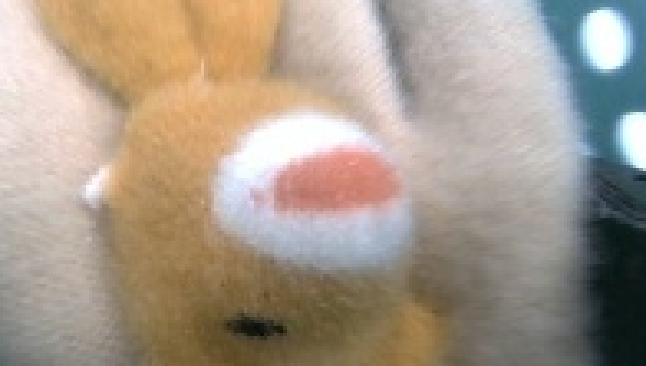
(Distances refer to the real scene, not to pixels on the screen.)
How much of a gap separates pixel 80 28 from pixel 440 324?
55 mm

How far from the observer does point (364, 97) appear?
85 mm

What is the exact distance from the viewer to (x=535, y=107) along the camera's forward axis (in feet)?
0.282

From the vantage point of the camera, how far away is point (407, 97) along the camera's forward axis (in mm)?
87

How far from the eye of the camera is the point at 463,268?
0.086m

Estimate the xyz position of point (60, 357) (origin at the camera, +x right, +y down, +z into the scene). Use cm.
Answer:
(-2.9, 2.0, 7.6)

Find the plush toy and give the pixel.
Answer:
[258, 222]

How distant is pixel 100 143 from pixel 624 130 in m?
0.071

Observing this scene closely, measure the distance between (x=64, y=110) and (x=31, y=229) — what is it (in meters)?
0.014

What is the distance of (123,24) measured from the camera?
0.080m

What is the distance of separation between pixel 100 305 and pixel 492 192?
4.6cm

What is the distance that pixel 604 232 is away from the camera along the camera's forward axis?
0.085 m

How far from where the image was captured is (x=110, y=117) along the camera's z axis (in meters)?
0.081

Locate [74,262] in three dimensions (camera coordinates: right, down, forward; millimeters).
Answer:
(-28, 9, 77)

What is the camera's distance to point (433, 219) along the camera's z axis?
0.280ft
